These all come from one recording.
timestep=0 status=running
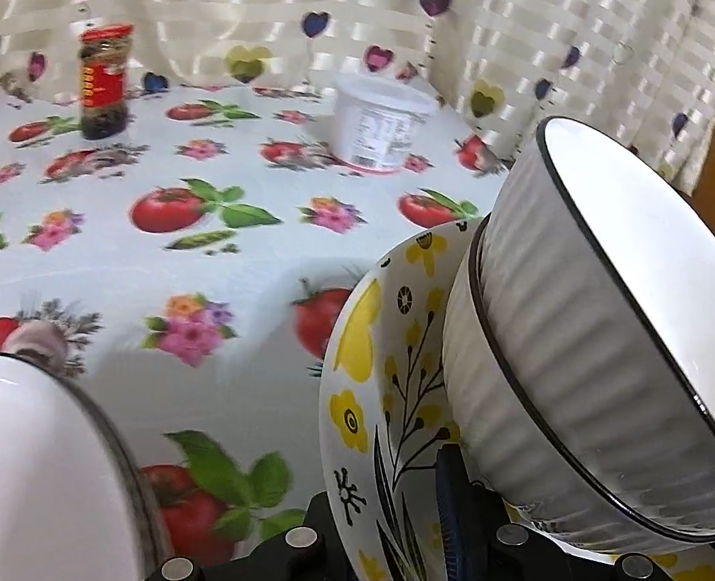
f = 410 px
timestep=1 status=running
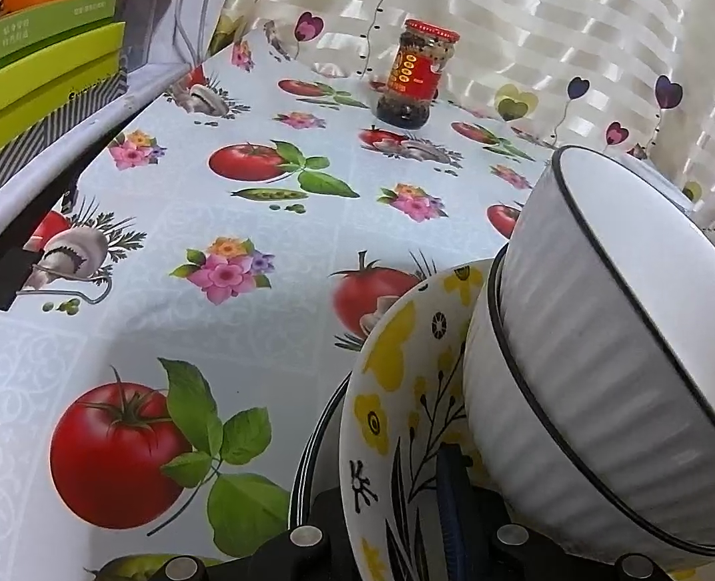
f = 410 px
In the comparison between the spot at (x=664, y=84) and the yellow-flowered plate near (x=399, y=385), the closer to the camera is the yellow-flowered plate near (x=399, y=385).
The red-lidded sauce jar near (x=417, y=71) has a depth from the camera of 42.4 centimetres.
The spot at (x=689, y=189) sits 60.8 centimetres from the camera.
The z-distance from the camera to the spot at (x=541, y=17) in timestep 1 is 47.5 centimetres.
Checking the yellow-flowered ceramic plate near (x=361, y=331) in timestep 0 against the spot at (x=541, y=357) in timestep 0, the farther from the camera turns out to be the yellow-flowered ceramic plate near (x=361, y=331) in timestep 0.
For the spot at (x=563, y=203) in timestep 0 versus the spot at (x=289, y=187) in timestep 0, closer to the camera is the spot at (x=563, y=203) in timestep 0.
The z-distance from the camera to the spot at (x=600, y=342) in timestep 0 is 5.7 centimetres.
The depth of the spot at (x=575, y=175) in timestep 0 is 11.5 centimetres.
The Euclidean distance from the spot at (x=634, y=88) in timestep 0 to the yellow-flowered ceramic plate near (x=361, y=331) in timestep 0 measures 89.6 centimetres.
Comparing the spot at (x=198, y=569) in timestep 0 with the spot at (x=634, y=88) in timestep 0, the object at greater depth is the spot at (x=634, y=88) in timestep 0.
